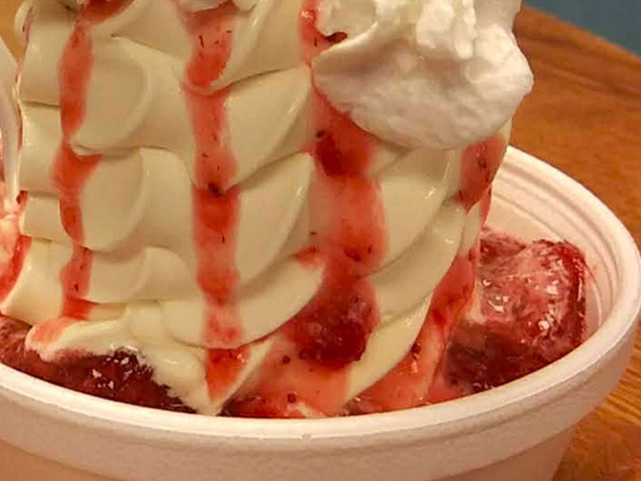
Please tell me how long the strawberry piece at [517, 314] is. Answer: 2.9 centimeters
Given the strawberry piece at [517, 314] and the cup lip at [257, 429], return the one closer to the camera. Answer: the cup lip
